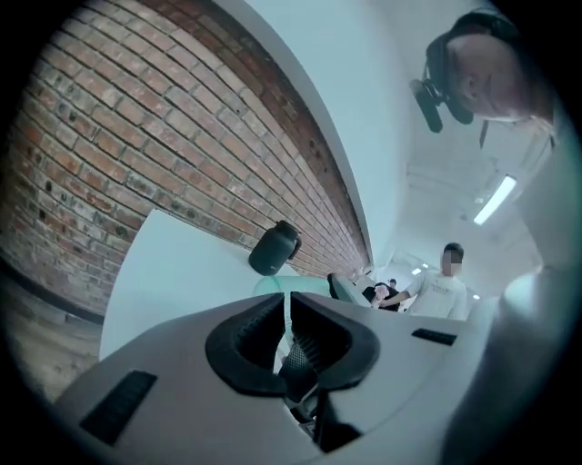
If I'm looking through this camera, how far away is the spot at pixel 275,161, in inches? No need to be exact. Estimated at 22 inches.
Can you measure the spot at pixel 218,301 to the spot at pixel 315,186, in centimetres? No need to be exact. Looks like 72 centimetres.
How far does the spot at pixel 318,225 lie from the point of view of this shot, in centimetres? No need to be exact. The camera is 95 centimetres from the spot at pixel 318,225.
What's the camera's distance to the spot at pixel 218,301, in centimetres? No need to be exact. About 25 centimetres.
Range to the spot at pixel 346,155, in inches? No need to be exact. 24 inches.
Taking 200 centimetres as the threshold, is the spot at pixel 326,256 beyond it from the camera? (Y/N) N.
